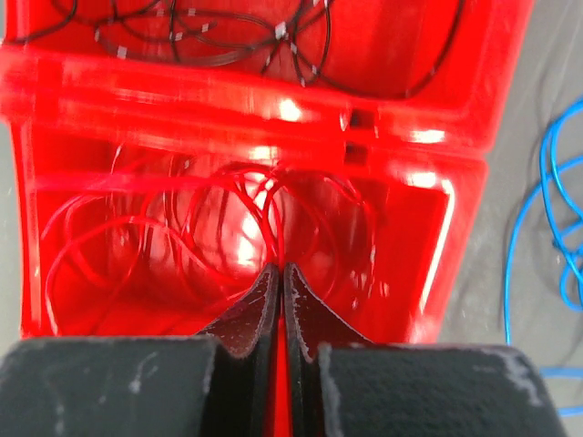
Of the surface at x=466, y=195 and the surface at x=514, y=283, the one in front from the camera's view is the surface at x=466, y=195.
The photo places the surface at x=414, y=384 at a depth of 3.1 cm.
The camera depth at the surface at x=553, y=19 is 15.1 cm.
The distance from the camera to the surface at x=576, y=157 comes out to 16.3 cm.
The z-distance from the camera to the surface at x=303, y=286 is 11.4 cm.
